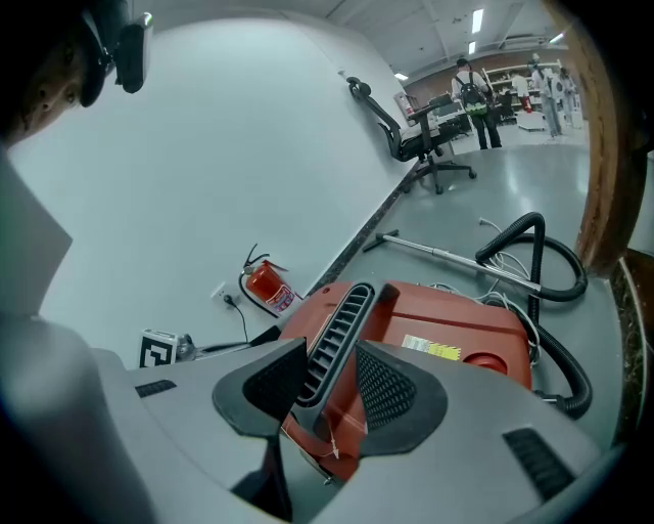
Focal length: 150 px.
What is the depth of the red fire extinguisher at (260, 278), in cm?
59.8
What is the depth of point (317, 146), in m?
0.78
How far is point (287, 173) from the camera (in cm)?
69.8
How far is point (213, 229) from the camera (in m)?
0.53
